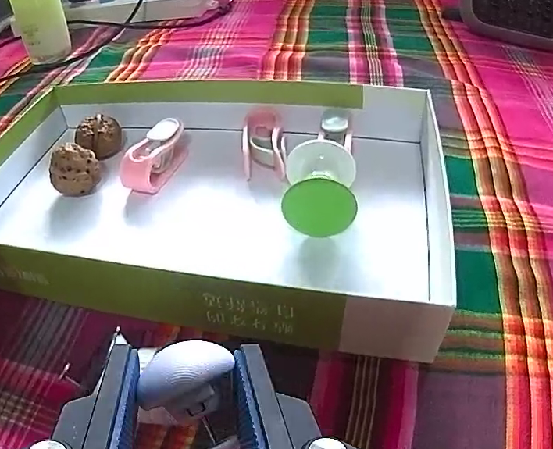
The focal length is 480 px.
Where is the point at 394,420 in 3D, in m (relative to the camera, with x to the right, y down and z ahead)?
(0.045, 0.068, 0.159)

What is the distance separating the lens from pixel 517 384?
0.163 metres

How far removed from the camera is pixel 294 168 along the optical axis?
0.227m

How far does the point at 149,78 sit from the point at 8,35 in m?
0.325

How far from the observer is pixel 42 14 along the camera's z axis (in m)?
0.391

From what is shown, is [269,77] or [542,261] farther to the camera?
[269,77]

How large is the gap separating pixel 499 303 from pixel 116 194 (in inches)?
7.98

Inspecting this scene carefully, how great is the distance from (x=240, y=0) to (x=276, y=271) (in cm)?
40.7

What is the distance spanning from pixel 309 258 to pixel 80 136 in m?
0.158

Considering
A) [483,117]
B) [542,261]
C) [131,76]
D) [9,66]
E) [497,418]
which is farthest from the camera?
[9,66]

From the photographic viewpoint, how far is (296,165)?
0.227 meters

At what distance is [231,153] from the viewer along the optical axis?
275mm

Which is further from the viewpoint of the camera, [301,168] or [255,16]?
[255,16]

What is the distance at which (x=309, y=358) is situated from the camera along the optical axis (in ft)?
0.588

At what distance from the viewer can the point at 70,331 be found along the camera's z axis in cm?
19.1

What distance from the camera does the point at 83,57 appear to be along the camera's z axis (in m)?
0.419

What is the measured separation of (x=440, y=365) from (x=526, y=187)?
130mm

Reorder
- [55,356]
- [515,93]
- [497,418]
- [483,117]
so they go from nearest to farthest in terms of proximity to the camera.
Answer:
1. [497,418]
2. [55,356]
3. [483,117]
4. [515,93]

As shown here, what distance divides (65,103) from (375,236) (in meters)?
0.222

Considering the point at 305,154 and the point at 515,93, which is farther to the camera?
the point at 515,93

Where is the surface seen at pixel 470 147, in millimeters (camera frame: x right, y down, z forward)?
(120, -46, 275)

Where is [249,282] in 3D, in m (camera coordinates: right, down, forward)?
(-0.009, 0.019, 0.160)

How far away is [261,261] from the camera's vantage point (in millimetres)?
215
